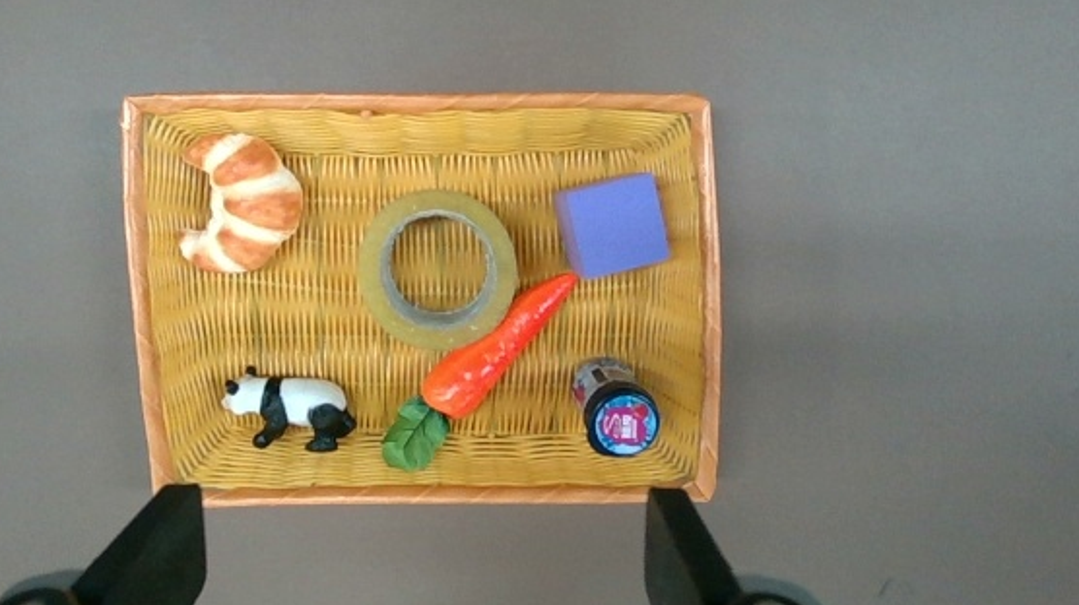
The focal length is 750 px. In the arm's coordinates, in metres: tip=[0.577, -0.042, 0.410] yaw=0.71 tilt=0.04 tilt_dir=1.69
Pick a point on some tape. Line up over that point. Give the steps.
Tape: at (429, 328)
Spot straight below the gripper: (446, 302)
Gap right in the picture ≈ -0.012 m
Gap up in the picture ≈ -0.012 m
Picture right, in the arm's axes = (cos(yaw), sin(yaw)) = (cos(0.71), sin(0.71)) = (0.758, 0.652)
Picture up, in the arm's axes = (-sin(yaw), cos(yaw)) = (-0.652, 0.758)
Move = gap right · picture right + gap up · picture up = -0.012 · (0.758, 0.652) + (-0.012) · (-0.652, 0.758) = (-0.001, -0.017) m
New position = tip + move = (0.577, -0.042) + (-0.001, -0.017) = (0.576, -0.059) m
Distance to move = √((-0.001)² + (-0.017)²) = 0.017 m
Lined up to begin with (within 0.02 m)? 0.017 < 0.02, so yes
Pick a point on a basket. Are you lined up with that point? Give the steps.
Basket: at (295, 318)
Spot straight below the gripper: (446, 302)
Gap right in the picture ≈ -0.115 m
Gap up in the picture ≈ -0.009 m
Picture right, in the arm's axes = (cos(yaw), sin(yaw)) = (cos(0.71), sin(0.71)) = (0.758, 0.652)
Picture up, in the arm's axes = (-sin(yaw), cos(yaw)) = (-0.652, 0.758)
Move = gap right · picture right + gap up · picture up = -0.115 · (0.758, 0.652) + (-0.009) · (-0.652, 0.758) = (-0.081, -0.082) m
New position = tip + move = (0.577, -0.042) + (-0.081, -0.082) = (0.496, -0.124) m
Distance to move = √((-0.081)² + (-0.082)²) = 0.115 m
Lined up (within 0.02 m)? 0.115 ≥ 0.02, so no
